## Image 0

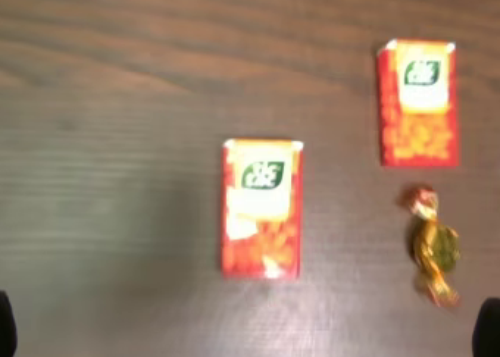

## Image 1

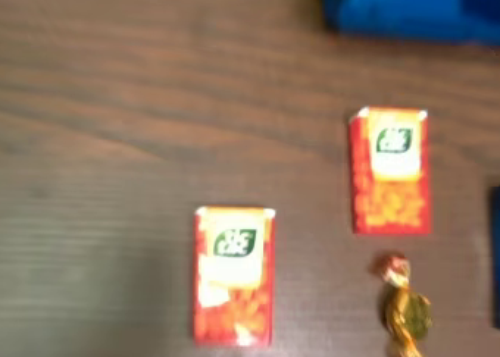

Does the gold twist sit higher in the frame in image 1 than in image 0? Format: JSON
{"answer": "no"}
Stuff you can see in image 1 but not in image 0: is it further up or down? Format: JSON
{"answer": "up"}
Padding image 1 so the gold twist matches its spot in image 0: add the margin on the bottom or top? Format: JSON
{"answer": "bottom"}
